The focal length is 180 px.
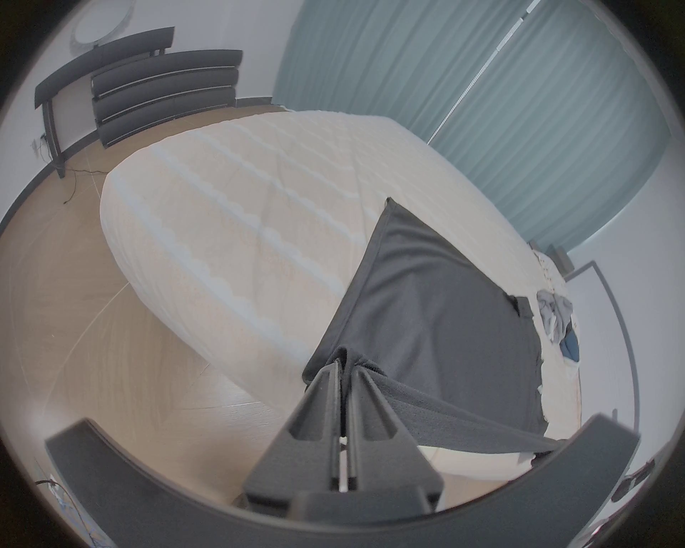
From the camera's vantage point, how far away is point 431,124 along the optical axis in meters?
1.10

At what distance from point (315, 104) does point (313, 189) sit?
6.364 ft

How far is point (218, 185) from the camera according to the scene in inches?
7.69

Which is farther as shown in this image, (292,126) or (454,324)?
(292,126)

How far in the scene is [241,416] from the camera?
15.29 inches

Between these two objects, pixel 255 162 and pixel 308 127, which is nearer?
pixel 255 162

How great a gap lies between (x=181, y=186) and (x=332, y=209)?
20.5cm

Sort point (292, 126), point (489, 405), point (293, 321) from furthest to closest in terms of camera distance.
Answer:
point (292, 126), point (489, 405), point (293, 321)

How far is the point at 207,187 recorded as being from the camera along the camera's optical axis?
0.614 ft

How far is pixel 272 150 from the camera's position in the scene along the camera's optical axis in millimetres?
275

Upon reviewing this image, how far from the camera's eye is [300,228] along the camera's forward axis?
214mm

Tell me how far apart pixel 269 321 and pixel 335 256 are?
104 millimetres

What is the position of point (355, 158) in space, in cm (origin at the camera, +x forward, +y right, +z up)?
(37.7, 3.2, 26.3)

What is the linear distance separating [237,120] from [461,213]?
0.65 meters

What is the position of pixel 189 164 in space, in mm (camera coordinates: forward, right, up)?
(191, -214, 156)

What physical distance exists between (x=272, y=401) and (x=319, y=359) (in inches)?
2.72

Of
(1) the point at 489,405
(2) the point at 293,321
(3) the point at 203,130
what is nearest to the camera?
(2) the point at 293,321

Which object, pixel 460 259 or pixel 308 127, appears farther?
pixel 308 127

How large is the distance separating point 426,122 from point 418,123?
6.6 cm

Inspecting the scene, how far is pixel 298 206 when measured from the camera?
23.1 cm

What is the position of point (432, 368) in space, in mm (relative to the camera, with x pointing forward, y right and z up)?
(190, 107, -110)

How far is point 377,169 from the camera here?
15.48 inches

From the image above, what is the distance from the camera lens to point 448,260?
310mm
